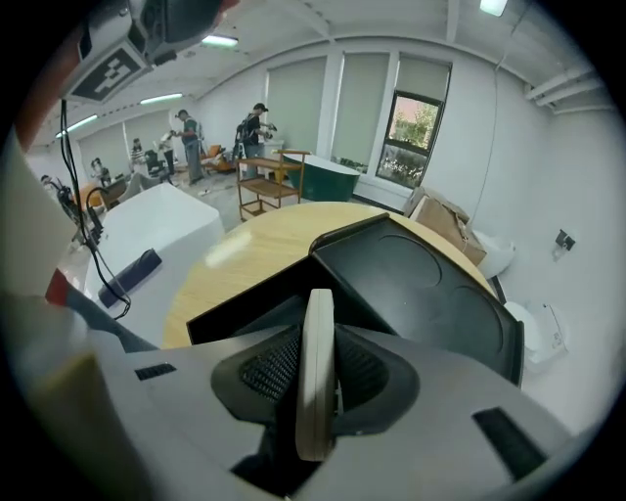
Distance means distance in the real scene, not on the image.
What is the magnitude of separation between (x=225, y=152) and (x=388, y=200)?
13.229 ft

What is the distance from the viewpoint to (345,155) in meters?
2.673

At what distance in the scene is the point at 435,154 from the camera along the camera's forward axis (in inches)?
68.40

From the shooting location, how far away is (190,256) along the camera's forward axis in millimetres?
585

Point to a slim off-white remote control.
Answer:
(316, 362)

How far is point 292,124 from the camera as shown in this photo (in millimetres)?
2710

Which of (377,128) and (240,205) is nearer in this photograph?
(240,205)

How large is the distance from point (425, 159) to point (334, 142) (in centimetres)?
180.6

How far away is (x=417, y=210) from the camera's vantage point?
3.913 feet

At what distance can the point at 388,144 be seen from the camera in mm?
2206

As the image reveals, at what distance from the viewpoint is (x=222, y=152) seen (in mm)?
3336

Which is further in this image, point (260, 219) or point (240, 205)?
point (240, 205)

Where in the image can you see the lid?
(430, 285)

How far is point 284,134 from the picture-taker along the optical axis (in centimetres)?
296.4

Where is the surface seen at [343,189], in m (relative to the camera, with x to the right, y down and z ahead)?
(0.431, -0.995, 2.225)

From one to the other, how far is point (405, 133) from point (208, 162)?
4.650 meters

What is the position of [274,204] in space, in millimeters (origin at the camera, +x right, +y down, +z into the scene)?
(-585, -662, 1946)

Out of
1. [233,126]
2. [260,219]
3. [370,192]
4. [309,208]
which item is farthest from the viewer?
[233,126]

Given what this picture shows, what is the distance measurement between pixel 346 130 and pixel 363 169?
84.7 centimetres
